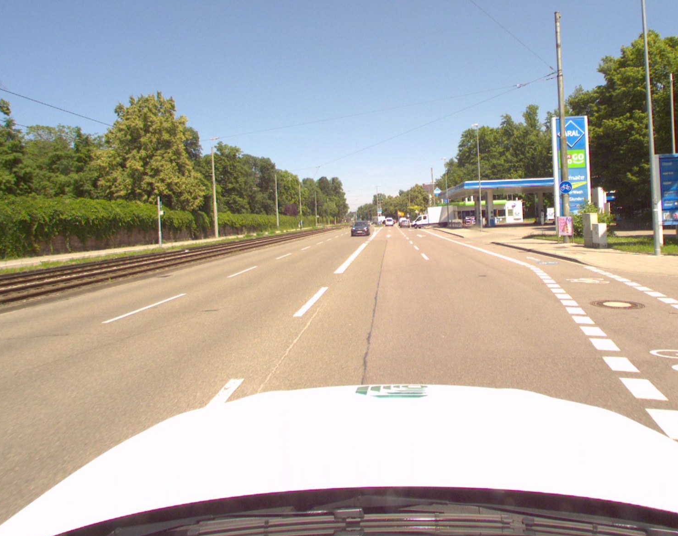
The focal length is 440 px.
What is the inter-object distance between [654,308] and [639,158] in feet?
105

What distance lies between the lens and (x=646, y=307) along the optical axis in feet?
22.3

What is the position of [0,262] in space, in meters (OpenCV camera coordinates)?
(-15.58, -0.39, 22.65)

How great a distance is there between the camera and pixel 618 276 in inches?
411

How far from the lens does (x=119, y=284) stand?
1307 cm

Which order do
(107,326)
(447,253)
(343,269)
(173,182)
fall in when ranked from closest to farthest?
(107,326) < (343,269) < (447,253) < (173,182)

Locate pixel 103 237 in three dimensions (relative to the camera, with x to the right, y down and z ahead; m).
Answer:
(-16.35, -2.28, 33.17)

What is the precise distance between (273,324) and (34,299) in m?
7.14

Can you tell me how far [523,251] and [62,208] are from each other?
89.0 ft

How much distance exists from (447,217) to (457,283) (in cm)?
6220

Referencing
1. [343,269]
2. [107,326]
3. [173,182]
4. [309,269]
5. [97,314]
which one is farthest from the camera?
[173,182]

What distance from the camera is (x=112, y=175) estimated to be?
44.0 meters

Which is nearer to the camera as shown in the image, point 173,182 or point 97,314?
point 97,314

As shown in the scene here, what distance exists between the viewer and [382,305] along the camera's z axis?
7622 millimetres

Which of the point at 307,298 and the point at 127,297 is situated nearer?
the point at 307,298

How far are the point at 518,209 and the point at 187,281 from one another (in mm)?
71611

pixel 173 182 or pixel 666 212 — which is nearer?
pixel 666 212

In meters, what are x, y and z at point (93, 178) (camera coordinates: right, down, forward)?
(-25.03, -9.37, 48.26)

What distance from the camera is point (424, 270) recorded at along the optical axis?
12.7 meters

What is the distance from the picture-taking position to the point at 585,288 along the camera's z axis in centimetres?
859

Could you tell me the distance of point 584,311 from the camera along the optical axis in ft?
21.9

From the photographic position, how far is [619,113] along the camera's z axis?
32659 millimetres

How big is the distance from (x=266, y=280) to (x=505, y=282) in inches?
238
